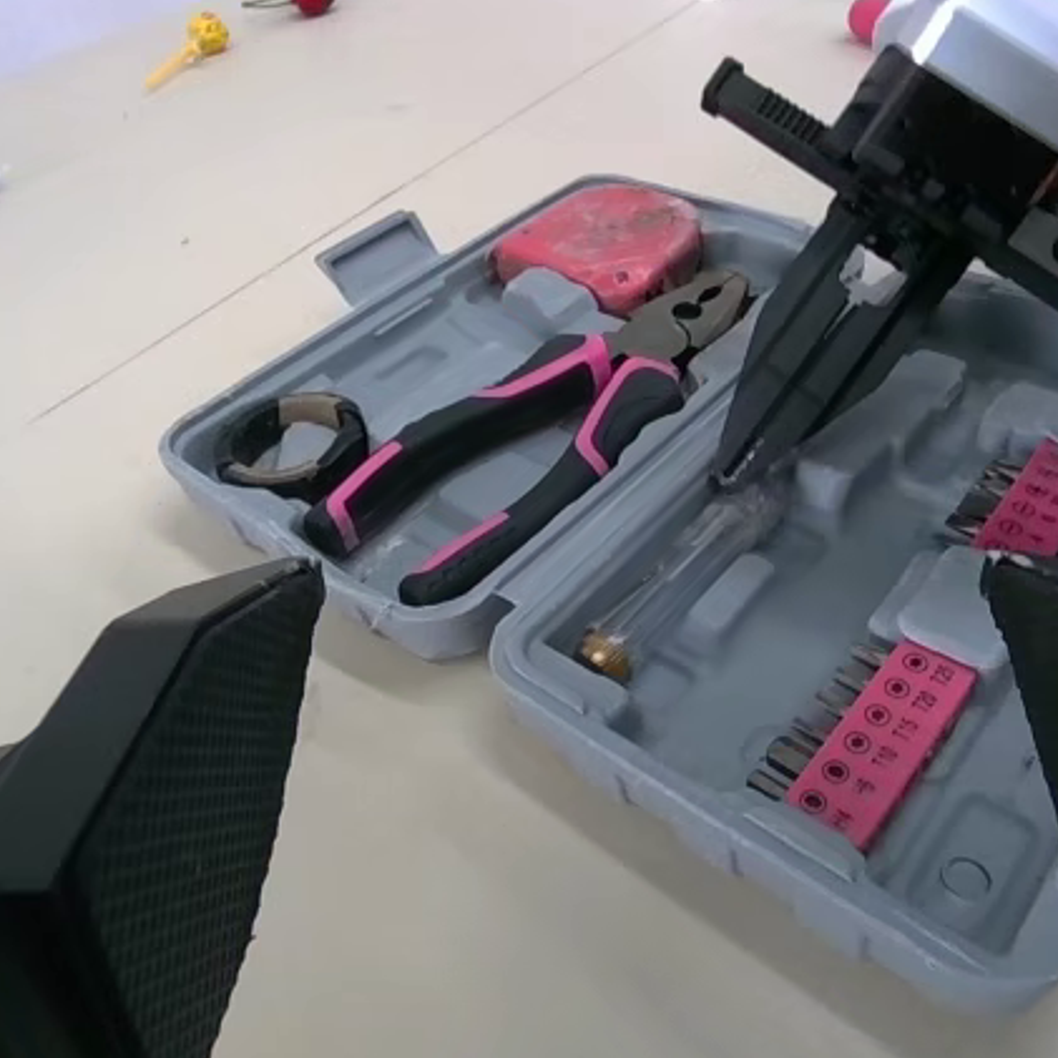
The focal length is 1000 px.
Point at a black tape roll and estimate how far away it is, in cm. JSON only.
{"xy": [262, 428], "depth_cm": 28.7}
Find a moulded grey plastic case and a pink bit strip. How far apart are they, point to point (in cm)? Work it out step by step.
Moulded grey plastic case: pixel (966, 900), depth ≈ 16.7 cm
Pink bit strip: pixel (898, 719), depth ≈ 18.5 cm
Gap across the image ≈ 2.7 cm
Depth gap = 18.5 - 16.7 = 1.8 cm
Distance = √(gap across the image² + depth gap²) = √(2.7² + 1.8²) = 3.2 cm
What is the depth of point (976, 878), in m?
0.170
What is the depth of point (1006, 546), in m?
0.214
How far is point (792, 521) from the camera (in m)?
0.245
